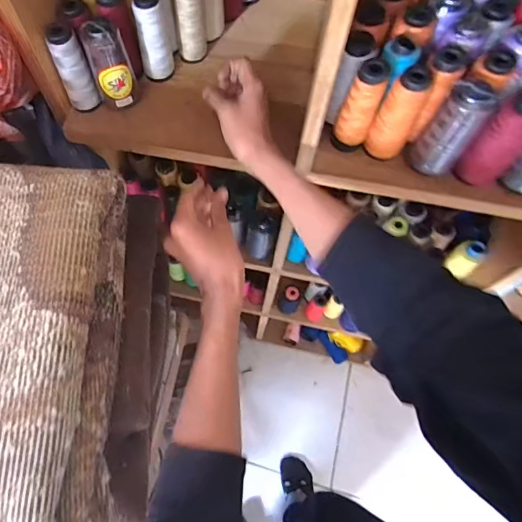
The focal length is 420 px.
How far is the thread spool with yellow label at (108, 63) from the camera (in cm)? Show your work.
Endpoints: (94, 17), (126, 107)
Physical size ~ 12.0 cm
Size in the image = sqrt((126 - 94)**2 + (107 - 17)**2) = 96 px
Depth = focal length * physical size / size in the image = 420 * 12.0 / 96 = 52.5 cm
